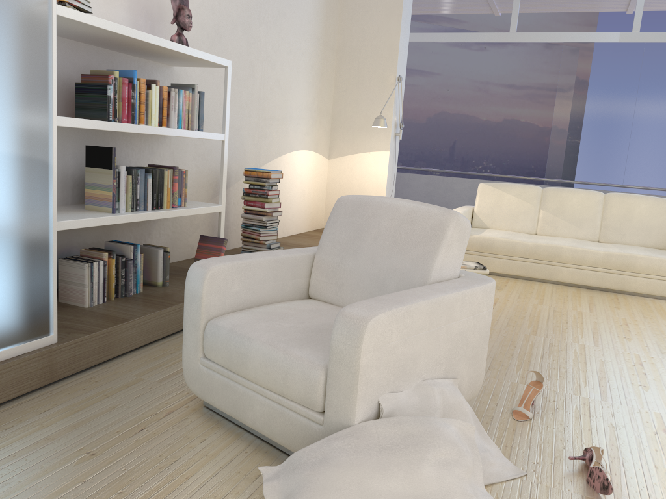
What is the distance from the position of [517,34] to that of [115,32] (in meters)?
6.66

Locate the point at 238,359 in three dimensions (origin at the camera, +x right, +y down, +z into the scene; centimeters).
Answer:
(-34, 39, 205)

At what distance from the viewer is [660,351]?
3.48 metres

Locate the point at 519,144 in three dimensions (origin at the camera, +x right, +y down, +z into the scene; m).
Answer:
(4.54, -2.56, 14.05)

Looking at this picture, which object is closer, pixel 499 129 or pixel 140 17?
pixel 140 17

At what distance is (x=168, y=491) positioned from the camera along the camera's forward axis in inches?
67.5

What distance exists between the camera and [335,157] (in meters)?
6.50

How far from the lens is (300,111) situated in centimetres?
572

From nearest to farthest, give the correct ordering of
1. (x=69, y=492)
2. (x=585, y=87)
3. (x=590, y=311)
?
(x=69, y=492) < (x=590, y=311) < (x=585, y=87)

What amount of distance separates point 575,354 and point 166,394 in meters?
2.26

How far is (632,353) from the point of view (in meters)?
3.40

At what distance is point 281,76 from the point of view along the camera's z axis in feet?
17.3

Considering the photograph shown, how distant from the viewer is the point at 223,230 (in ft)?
12.7

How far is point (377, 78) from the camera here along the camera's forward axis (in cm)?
621

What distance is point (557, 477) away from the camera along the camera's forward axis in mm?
1962

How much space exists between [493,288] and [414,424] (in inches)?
30.8

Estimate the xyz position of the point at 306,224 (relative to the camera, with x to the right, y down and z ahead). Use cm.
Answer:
(-28, -27, 622)

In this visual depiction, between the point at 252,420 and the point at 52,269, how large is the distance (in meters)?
1.04

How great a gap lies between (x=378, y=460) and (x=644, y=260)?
4.22 metres

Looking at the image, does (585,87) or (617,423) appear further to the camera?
(585,87)

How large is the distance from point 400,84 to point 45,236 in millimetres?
4797

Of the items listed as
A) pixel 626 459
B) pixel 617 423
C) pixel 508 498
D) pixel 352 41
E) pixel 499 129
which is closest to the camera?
pixel 508 498
